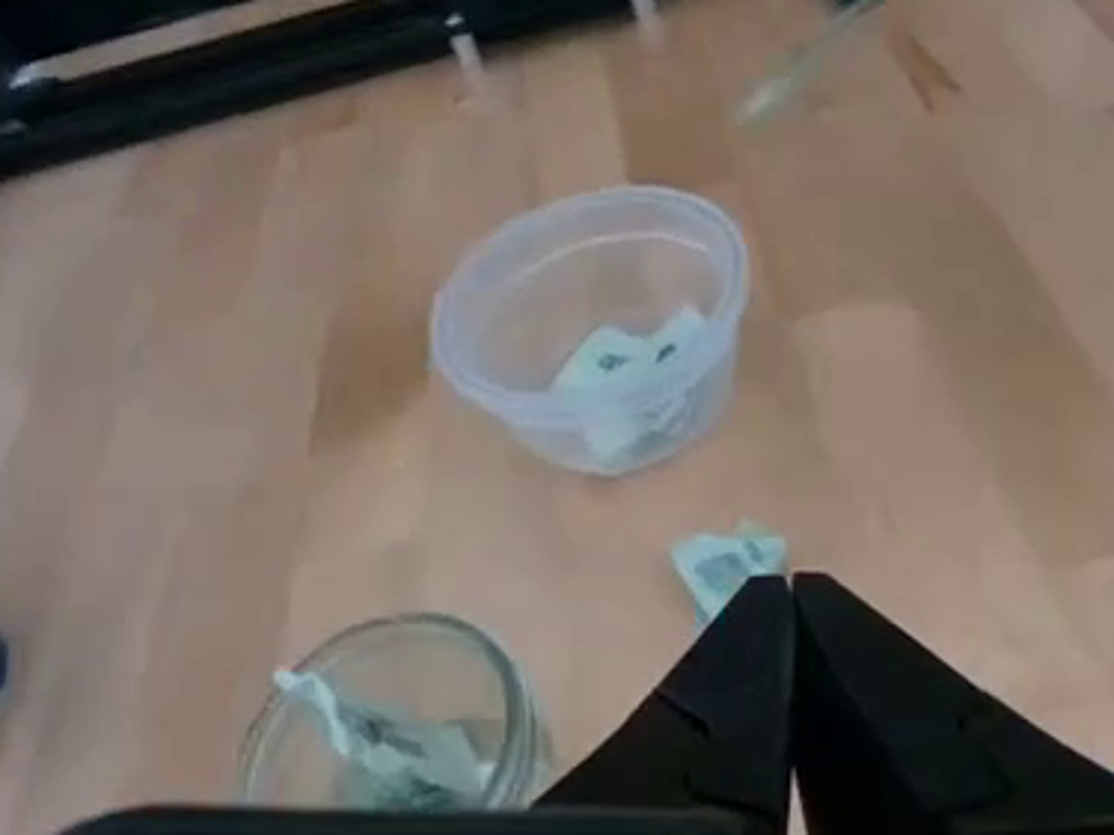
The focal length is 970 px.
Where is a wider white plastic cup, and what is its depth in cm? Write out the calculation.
Position in the image: (625, 254)
Endpoints: (432, 331), (738, 331)
Span in pixels = 738 - 432 = 306 px
Physical span ≈ 9.9 cm
Depth = focal length * physical span / span in pixels = 970 * 9.9 / 306 = 31.4 cm
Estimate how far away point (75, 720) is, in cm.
30.1
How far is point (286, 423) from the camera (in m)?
0.375
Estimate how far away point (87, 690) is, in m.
0.308
